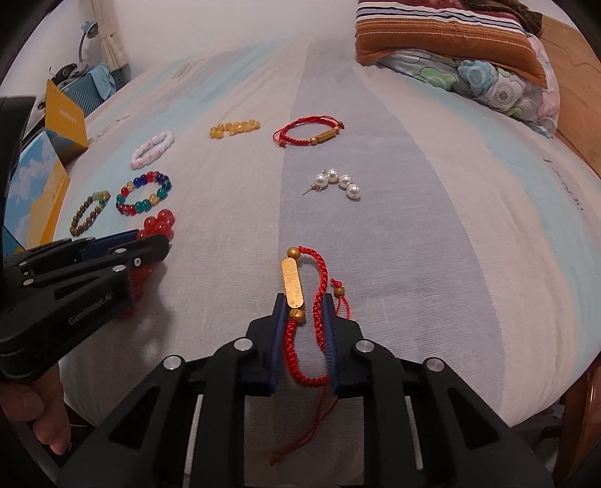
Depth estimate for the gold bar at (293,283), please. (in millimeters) About 122 mm from the camera.
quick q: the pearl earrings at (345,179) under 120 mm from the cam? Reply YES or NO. NO
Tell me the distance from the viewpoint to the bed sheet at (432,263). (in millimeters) About 138 mm from the camera.
